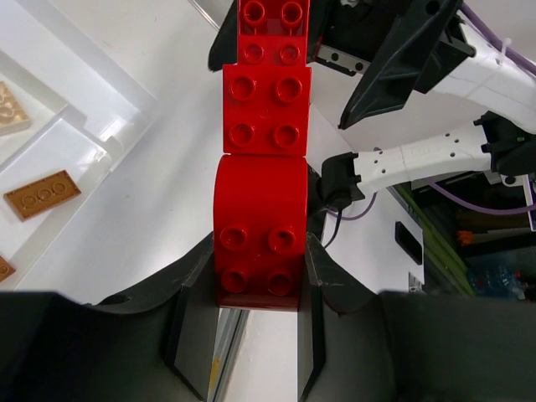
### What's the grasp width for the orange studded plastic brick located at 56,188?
0.033 m.

